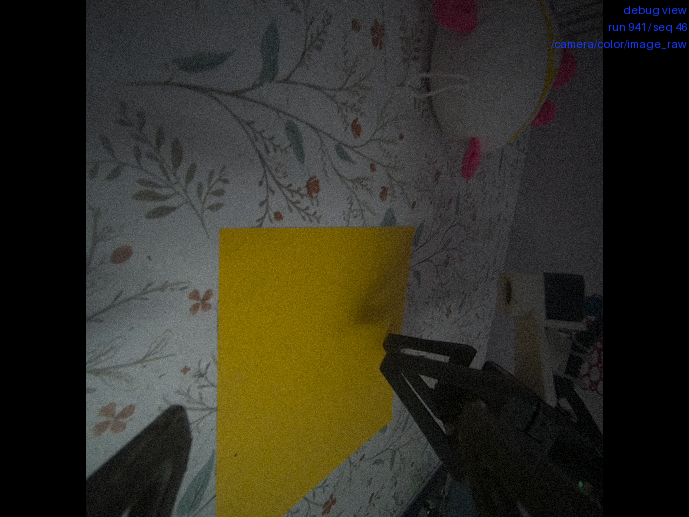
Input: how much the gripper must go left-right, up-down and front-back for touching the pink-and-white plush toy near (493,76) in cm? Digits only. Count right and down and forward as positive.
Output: [11.6, -10.2, 16.4]
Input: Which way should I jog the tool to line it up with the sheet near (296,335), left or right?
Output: left
